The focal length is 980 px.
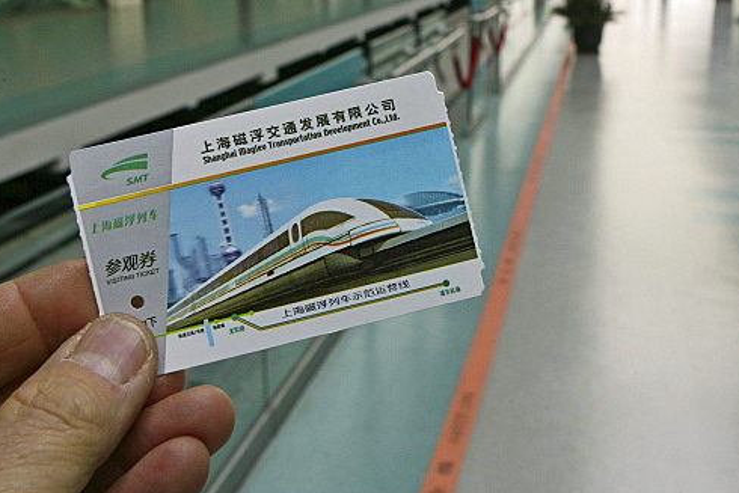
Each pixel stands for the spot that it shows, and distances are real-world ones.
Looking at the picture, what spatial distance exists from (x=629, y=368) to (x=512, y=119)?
6613 mm

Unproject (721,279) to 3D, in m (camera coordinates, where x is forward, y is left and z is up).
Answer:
(6.01, -2.19, -0.20)

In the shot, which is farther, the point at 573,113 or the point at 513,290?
the point at 573,113

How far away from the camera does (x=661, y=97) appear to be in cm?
1238

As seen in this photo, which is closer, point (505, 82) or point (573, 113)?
point (573, 113)

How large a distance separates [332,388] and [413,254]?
11.9ft

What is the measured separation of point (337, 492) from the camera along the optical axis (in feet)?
12.5

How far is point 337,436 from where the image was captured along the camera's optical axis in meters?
4.23

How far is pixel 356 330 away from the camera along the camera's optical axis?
206 inches

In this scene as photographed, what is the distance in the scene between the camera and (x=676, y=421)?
430 centimetres

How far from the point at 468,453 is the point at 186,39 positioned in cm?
838

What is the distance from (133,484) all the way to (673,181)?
25.1 ft

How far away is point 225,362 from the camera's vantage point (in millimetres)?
3881

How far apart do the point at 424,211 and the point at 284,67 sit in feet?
35.8

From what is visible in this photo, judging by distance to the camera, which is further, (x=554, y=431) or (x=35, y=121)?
(x=35, y=121)

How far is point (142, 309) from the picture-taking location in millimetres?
1169

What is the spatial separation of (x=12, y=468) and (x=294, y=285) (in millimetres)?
354

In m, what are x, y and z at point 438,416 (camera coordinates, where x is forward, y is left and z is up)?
(4.39, -0.31, -0.76)

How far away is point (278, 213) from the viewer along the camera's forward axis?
1.13 m

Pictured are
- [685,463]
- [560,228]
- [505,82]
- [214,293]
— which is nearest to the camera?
[214,293]

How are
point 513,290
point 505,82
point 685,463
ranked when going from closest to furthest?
point 685,463 < point 513,290 < point 505,82

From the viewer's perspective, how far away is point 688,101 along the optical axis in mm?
12055

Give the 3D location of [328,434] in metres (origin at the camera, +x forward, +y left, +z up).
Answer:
(4.24, 0.18, -0.81)
